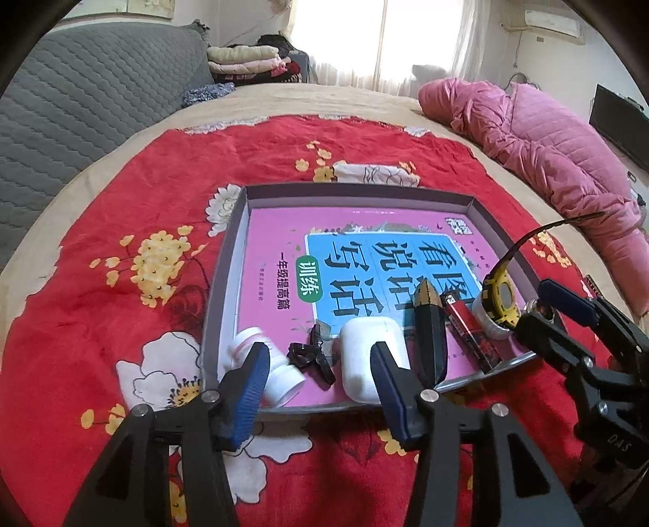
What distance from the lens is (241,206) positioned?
9.44 inches

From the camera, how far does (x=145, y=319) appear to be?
0.565 feet

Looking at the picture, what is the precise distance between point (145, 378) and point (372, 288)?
0.624ft

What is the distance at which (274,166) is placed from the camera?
0.328 metres

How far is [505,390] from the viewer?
156 millimetres

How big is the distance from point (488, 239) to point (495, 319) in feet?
0.466

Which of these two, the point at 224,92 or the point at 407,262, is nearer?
the point at 407,262

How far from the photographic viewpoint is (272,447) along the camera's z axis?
11.9 cm

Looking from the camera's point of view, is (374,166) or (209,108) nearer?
(374,166)

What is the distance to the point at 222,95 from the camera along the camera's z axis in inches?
37.69

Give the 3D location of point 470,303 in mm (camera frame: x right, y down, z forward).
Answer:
(138, 19, 202)

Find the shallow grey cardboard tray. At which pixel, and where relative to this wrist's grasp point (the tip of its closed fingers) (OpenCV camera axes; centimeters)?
(357, 190), offset (4.1, -14.1, 13.8)

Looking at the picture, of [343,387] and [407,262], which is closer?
[343,387]

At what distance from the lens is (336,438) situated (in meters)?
0.137

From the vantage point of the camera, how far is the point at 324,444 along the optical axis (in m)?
0.131

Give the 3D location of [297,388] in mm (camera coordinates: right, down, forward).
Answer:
(-14, 61, 134)

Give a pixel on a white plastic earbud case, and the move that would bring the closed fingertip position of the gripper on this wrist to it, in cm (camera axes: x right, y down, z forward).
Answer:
(357, 358), offset (2.2, 1.1, 1.5)

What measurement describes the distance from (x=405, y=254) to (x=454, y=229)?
0.332 feet

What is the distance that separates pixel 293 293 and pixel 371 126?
0.552m
